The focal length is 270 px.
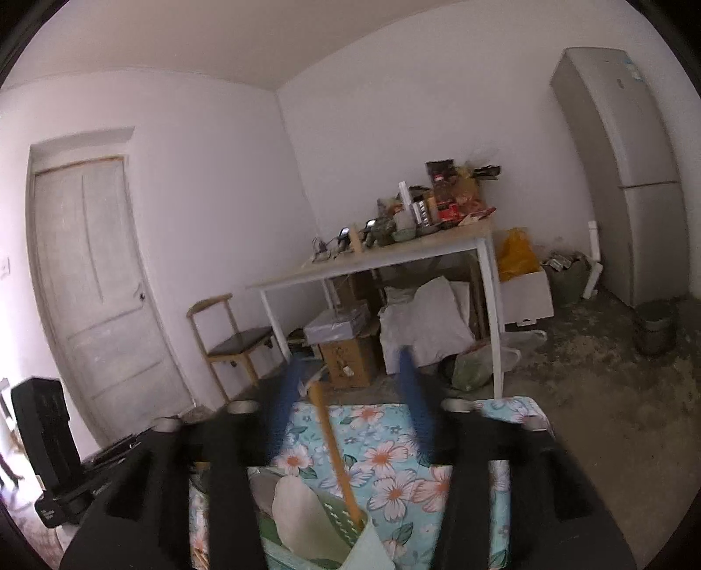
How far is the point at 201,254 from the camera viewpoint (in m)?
1.73

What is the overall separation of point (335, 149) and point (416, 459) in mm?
2556

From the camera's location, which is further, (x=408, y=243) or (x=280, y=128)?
(x=280, y=128)

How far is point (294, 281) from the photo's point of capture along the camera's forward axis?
4.135 feet

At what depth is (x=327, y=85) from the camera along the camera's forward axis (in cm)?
214.1

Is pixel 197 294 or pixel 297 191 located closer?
pixel 197 294

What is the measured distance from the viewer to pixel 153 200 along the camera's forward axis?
145.3 centimetres

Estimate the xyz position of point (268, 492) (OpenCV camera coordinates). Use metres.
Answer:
(-0.067, 0.172, 0.174)

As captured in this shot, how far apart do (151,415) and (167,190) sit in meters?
1.61

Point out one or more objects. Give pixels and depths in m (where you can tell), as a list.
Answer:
- wooden handle (335, 451)
- tall grey refrigerator (631, 175)
- wide pale spatula blade (302, 509)
- wooden chair (227, 333): 1.776 m
- cluttered white-legged table (385, 259): 0.987 m

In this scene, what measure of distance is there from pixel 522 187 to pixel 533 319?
986 millimetres

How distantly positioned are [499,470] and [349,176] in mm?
2443

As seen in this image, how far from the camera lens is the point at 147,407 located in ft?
4.43

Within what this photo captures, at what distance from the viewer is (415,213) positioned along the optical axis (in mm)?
1309

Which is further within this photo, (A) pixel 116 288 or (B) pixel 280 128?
(B) pixel 280 128

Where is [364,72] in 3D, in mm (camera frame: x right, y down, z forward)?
(167, -2034, 1918)

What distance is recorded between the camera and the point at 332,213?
253.8cm

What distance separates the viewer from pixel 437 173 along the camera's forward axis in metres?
1.60
